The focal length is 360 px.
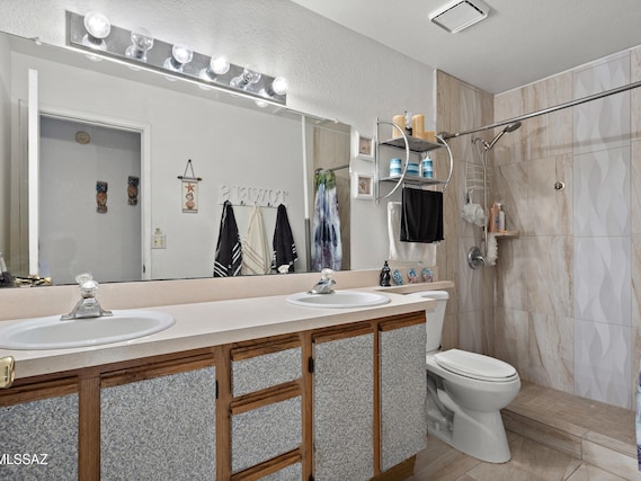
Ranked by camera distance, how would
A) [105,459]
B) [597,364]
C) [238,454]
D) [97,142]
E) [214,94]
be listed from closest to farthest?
[105,459] → [238,454] → [97,142] → [214,94] → [597,364]

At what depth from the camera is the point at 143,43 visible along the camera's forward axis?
4.74 ft

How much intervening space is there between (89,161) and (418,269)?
6.45 feet

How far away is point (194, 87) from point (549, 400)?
9.61 ft

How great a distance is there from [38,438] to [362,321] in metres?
1.05

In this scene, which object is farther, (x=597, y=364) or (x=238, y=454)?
(x=597, y=364)

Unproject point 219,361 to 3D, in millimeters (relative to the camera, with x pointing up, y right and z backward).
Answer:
(-366, -309, -1072)

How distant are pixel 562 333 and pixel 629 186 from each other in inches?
43.4

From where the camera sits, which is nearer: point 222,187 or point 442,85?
point 222,187

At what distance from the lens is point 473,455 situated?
1.95m

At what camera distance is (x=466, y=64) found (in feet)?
8.42

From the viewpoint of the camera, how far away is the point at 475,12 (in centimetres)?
196

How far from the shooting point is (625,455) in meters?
1.86

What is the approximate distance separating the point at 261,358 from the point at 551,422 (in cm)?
195

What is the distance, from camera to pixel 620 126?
2.41 m

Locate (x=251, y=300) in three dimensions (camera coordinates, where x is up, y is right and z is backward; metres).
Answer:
(-0.27, -0.32, -1.62)

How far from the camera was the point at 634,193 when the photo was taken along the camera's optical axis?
2.35 m

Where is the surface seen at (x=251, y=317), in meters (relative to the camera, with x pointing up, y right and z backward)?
(-0.27, -0.24, -1.25)

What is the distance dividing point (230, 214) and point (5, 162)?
829 millimetres

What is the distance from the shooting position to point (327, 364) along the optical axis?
1.33 m

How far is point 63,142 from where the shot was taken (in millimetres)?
1311

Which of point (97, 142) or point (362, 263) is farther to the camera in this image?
point (362, 263)

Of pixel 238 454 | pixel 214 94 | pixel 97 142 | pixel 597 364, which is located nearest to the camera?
pixel 238 454
